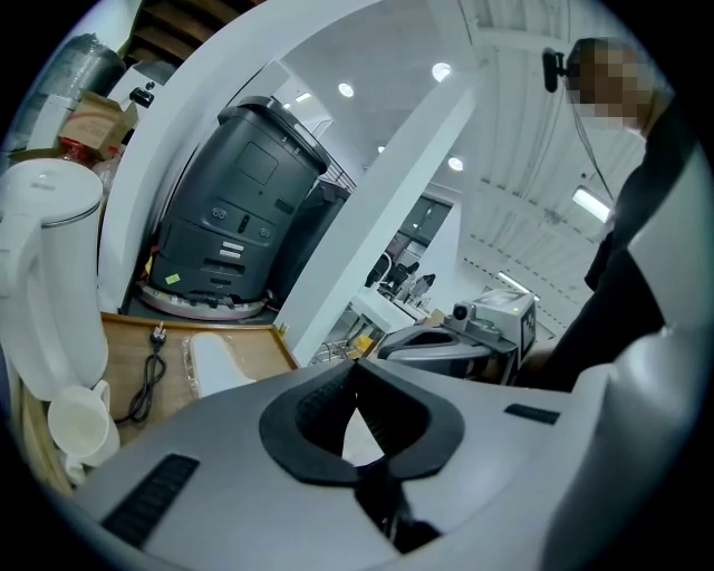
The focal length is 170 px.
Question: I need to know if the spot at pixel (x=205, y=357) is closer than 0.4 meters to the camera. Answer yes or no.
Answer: Yes.

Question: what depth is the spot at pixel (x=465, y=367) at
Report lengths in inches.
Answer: 4.6 inches.

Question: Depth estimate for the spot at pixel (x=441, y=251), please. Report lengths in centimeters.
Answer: 535.1 centimeters.

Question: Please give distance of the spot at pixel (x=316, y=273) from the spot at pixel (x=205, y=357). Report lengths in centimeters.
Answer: 63.6 centimeters.

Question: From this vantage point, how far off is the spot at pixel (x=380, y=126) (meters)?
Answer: 4.015 meters.

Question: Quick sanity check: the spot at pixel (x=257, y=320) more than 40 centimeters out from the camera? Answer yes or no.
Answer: Yes.

